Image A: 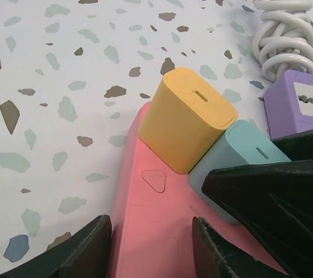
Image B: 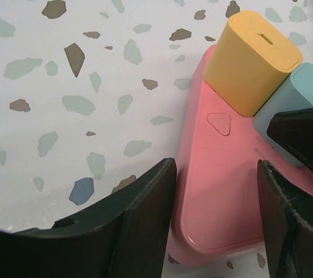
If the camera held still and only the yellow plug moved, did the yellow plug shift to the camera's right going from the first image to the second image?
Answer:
yes
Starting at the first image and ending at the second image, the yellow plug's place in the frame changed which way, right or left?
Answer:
right
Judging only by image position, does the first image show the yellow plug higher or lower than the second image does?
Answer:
lower
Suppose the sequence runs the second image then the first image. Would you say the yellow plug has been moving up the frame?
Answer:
no
